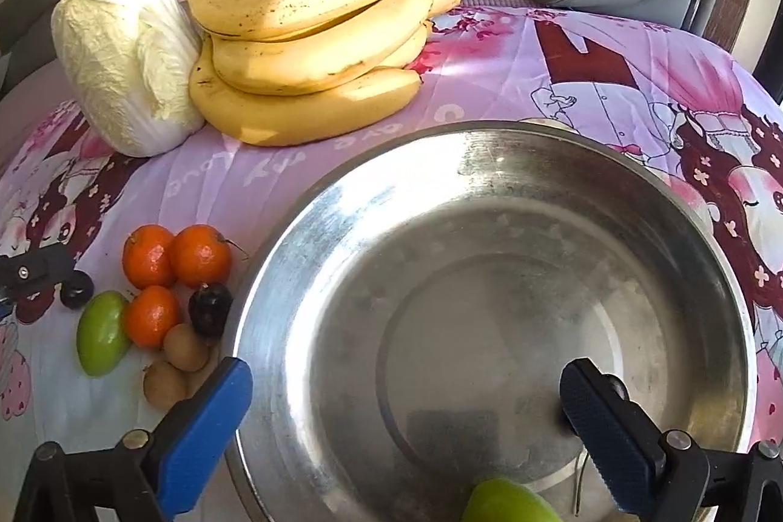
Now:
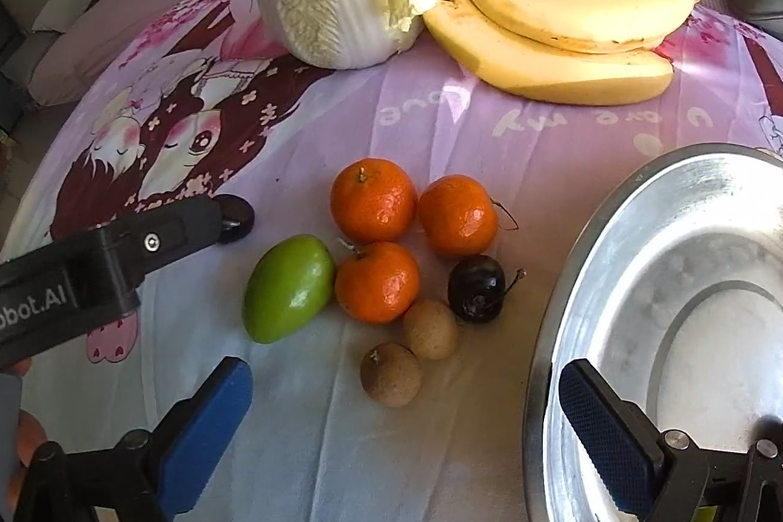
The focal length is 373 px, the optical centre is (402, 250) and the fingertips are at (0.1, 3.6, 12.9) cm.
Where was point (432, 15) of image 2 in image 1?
[196, 98]
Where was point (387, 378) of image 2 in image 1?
[152, 385]
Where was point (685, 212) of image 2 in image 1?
[394, 205]
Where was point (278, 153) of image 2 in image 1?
[108, 233]
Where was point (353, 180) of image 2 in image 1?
[129, 243]
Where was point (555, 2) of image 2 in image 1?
[275, 58]
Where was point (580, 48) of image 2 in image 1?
[305, 90]
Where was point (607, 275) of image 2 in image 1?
[296, 281]
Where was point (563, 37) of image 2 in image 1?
[285, 86]
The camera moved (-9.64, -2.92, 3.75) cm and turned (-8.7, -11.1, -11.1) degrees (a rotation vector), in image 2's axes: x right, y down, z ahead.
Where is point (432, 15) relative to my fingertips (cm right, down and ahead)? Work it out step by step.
Same point in image 1: (196, 98)
Lens distortion: too large to triangulate
Estimated depth ≈ 18.8 cm
Right of the camera ≈ 1.7 cm
Down from the camera ≈ -13.9 cm
From the fingertips = (right, down, depth) - fingertips = (1.7, -13.9, 18.8) - (0.1, 3.6, 12.9) = (1.6, -17.5, 5.9) cm
Is that point where the fingertips would close? no
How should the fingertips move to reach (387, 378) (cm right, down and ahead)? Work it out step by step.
Same point in image 1: (152, 385)
Lens distortion: too large to triangulate
Estimated depth ≈ 13.8 cm
Right of the camera ≈ -0.6 cm
Down from the camera ≈ 4.9 cm
From the fingertips = (right, down, depth) - fingertips = (-0.6, 4.9, 13.8) - (0.1, 3.6, 12.9) = (-0.7, 1.3, 0.9) cm
Is that point where the fingertips would close? maybe
